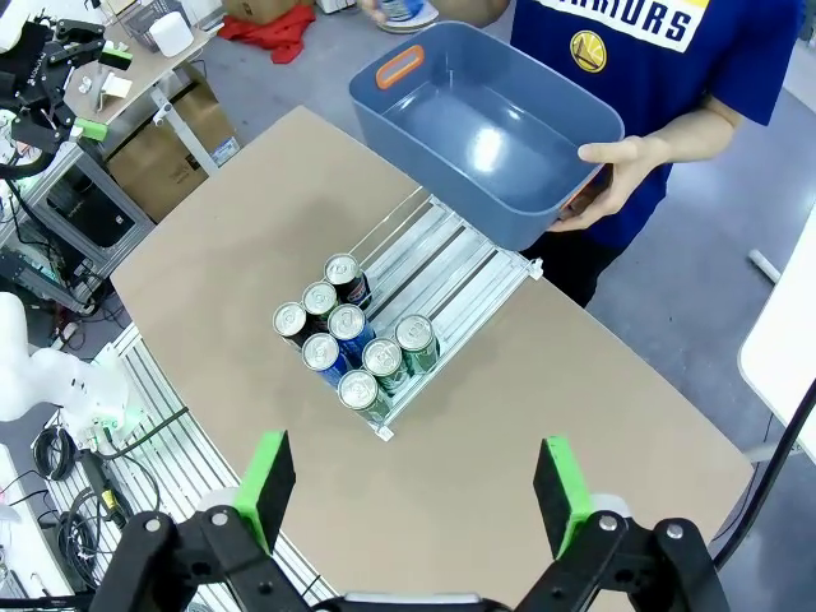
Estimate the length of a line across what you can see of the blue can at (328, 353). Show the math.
Physical span: about 4.7 cm
Edges: (315, 371), (337, 343)
Apparent span = sqrt((337 - 315)^2 + (371 - 343)^2) = 36 px
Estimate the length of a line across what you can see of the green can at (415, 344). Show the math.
Physical span: about 4.4 cm
Edges: (403, 350), (435, 336)
Apparent span = sqrt((435 - 403)^2 + (350 - 336)^2) = 35 px
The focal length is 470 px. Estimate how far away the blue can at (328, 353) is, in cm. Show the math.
Distance = focal length * physical span / apparent span = 470 * 4.7 / 36 = 61.4 cm
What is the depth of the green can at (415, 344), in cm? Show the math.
Distance = focal length * physical span / apparent span = 470 * 4.4 / 35 = 59.1 cm
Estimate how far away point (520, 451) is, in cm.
66.2
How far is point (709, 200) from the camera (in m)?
1.72
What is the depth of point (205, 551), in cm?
9.1
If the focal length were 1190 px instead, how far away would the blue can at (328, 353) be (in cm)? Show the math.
Distance = focal length * physical span / apparent span = 1190 * 4.7 / 36 = 155.4 cm
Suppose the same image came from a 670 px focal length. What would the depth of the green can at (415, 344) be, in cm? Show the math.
Distance = focal length * physical span / apparent span = 670 * 4.4 / 35 = 84.2 cm
